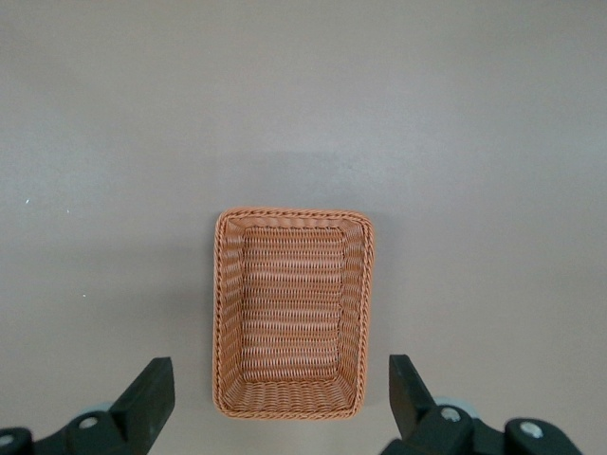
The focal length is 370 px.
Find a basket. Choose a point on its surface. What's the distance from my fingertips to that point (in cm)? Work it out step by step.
Where the fingertips would meet: pixel (281, 362), depth ≈ 16.4 cm
Basket: pixel (294, 267), depth ≈ 62.3 cm
Ahead = object depth - fingertip depth = 62.3 - 16.4 = 45.9 cm
Right of the fingertips ≈ -0.8 cm
Down from the fingertips ≈ 0.6 cm
Straight-line distance = √(ahead² + right² + down²) = √(45.9² + (-0.8)² + 0.6²) = 45.9 cm
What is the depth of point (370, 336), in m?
0.638
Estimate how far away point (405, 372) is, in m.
0.131
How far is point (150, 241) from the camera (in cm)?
61.2
